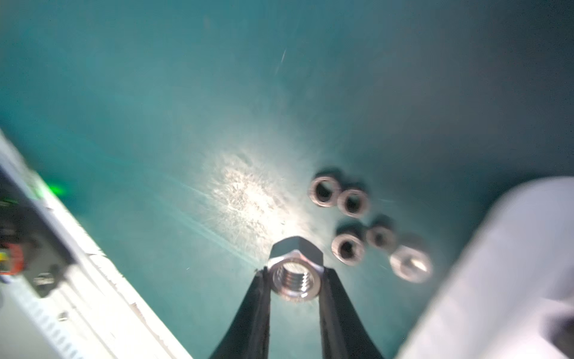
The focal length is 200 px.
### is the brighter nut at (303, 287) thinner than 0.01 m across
No.

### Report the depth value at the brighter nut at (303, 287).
0.093 m.

